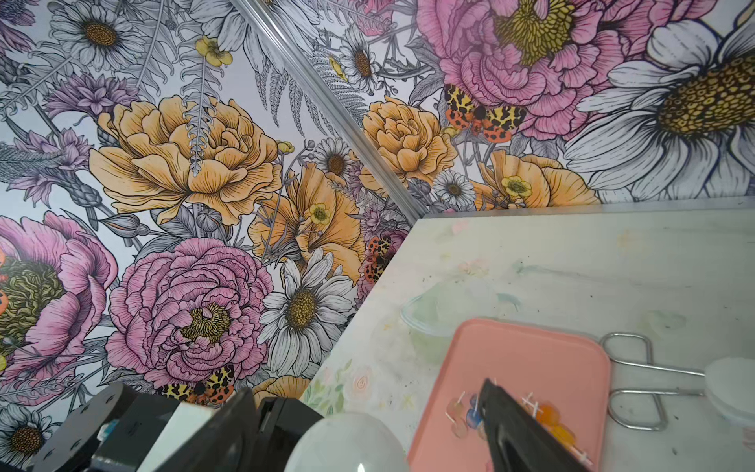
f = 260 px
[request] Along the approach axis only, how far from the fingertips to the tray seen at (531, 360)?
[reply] Along the tool axis, the tray seen at (531, 360) sits beyond the tool tip by 21.7 cm.
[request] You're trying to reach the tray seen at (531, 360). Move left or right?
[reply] In this image, the tray seen at (531, 360) sits on the gripper's right.
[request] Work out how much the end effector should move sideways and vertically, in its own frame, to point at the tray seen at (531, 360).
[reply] To center the tray seen at (531, 360) on the tool axis, the gripper moves 23.4 cm right and 22.4 cm down.
